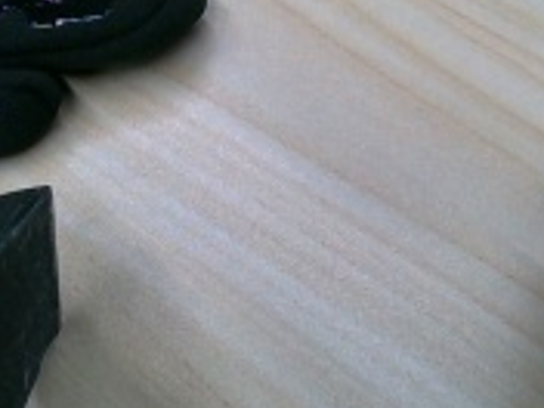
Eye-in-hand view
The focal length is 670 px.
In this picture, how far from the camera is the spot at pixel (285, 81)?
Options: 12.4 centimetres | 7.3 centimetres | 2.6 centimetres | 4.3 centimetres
12.4 centimetres
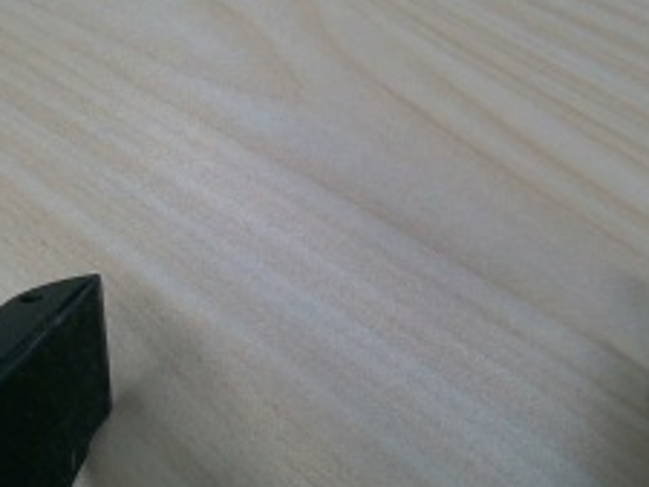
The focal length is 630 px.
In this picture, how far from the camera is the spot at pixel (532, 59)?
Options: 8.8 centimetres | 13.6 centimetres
13.6 centimetres
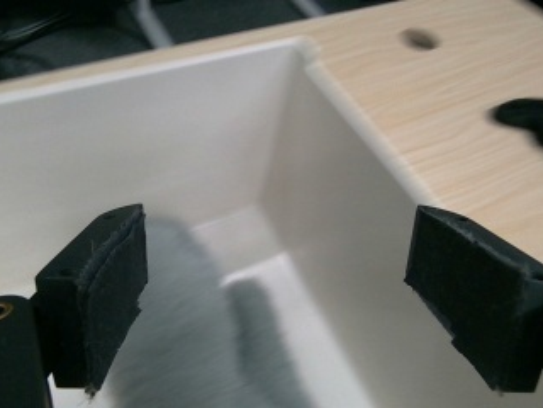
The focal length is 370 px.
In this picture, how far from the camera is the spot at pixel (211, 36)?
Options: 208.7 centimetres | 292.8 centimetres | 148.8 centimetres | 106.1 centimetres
148.8 centimetres
